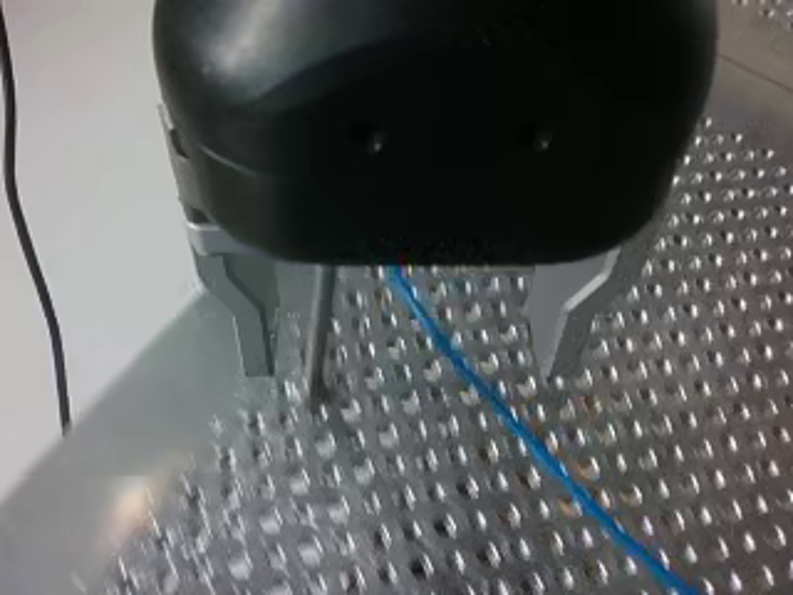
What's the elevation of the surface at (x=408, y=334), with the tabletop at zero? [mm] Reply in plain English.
The surface at (x=408, y=334) is 0 mm above the tabletop.
